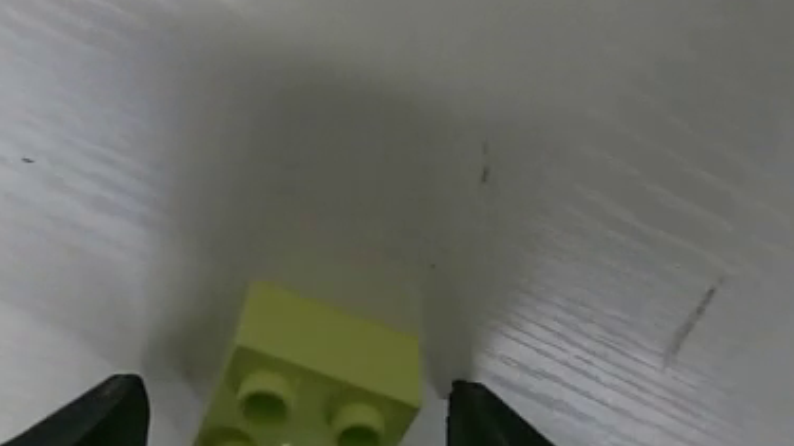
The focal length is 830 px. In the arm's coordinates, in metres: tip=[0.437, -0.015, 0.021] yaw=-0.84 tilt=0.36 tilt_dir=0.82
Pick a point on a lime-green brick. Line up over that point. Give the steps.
Lime-green brick: at (313, 404)
Spot straight below the gripper: (283, 398)
Gap right in the image ≈ 0.006 m
Gap up in the image ≈ 0.010 m
Image right, in the arm's axes = (cos(yaw), sin(yaw)) = (cos(-0.84), sin(-0.84)) = (0.667, -0.745)
Image up, in the arm's axes = (-sin(yaw), cos(yaw)) = (0.745, 0.667)
Move = gap right × image right + gap up × image up = 0.006 × (0.667, -0.745) + 0.010 × (0.745, 0.667) = (0.011, 0.002) m
Target = tip + move = (0.437, -0.015) + (0.011, 0.002) = (0.448, -0.013) m
Distance to move = √(0.011² + 0.002²) = 0.011 m
Lined up already (within 0.02 m)? 0.011 < 0.02, so yes
